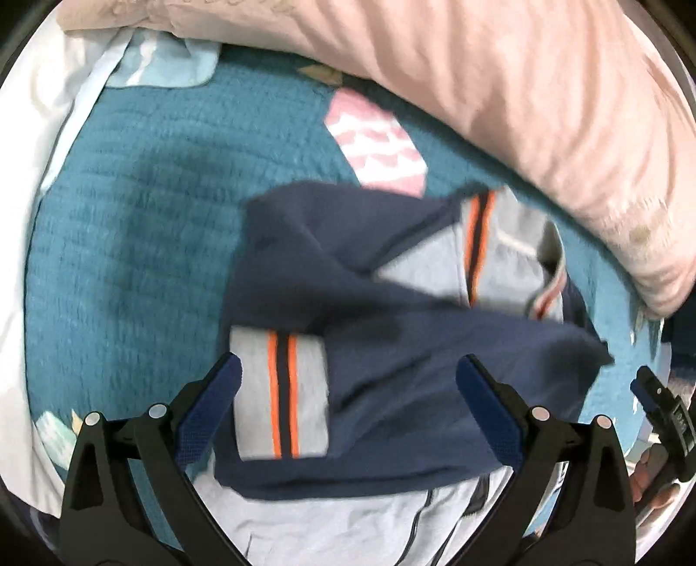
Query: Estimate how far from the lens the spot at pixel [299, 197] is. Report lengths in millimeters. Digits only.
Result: 203
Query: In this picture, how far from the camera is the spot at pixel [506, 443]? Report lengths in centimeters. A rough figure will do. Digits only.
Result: 7
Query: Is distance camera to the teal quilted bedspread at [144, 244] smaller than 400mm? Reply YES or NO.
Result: YES
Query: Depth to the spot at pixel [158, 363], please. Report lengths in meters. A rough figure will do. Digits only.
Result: 0.17
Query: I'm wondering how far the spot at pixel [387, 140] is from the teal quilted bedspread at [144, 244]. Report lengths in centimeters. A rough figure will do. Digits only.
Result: 24
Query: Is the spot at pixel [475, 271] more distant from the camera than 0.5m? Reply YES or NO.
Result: NO
